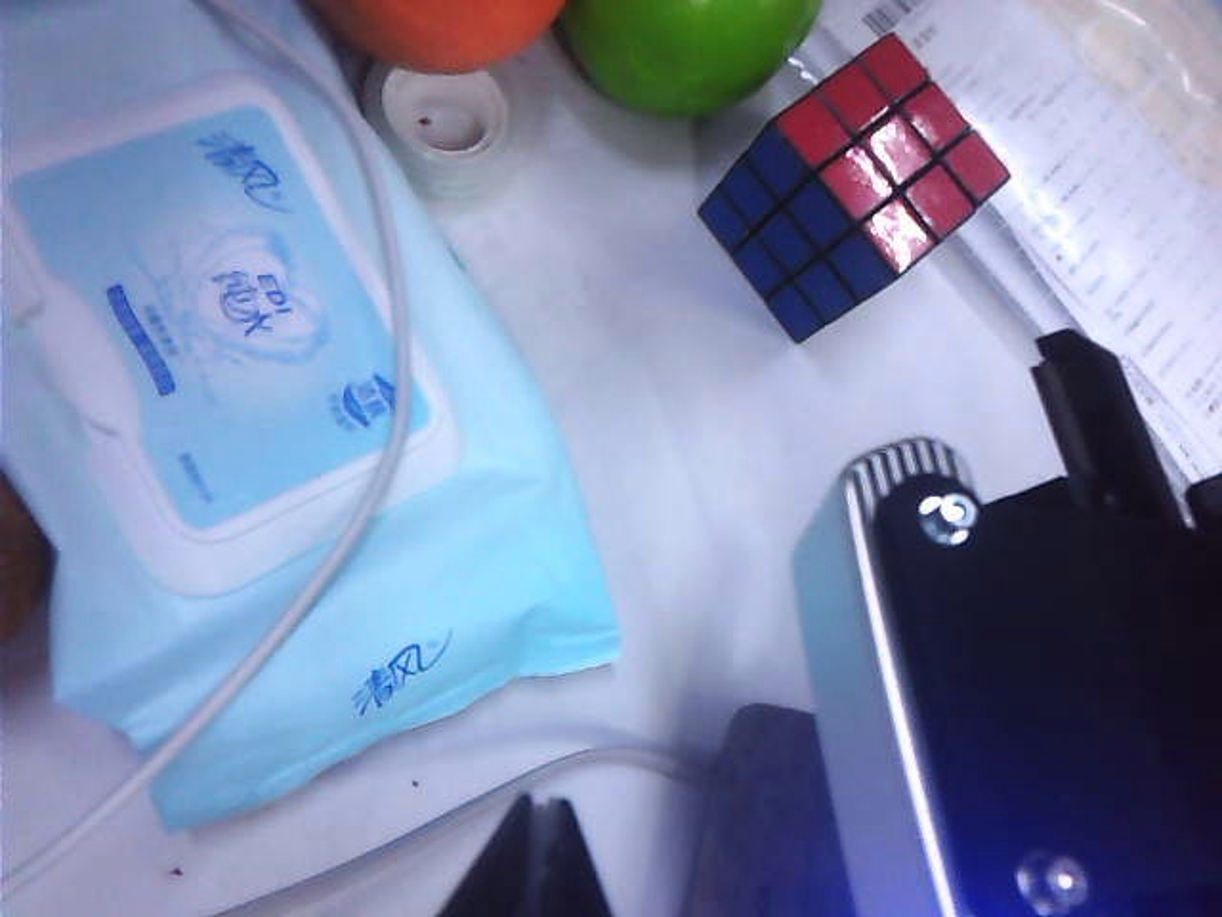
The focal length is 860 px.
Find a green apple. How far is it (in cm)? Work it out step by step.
Location: (688, 39)
Edge pixels: (573, 60), (785, 60)
Size in pixels = 785 − 573 = 212 px
True size ≈ 6.5 cm
Distance = focal length × true size / size in pixels = 860 × 6.5 / 212 = 26.4 cm
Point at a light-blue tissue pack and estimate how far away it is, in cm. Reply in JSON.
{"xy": [251, 440], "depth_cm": 20.0}
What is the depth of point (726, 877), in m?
0.211
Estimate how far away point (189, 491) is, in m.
0.195
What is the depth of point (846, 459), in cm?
29.0
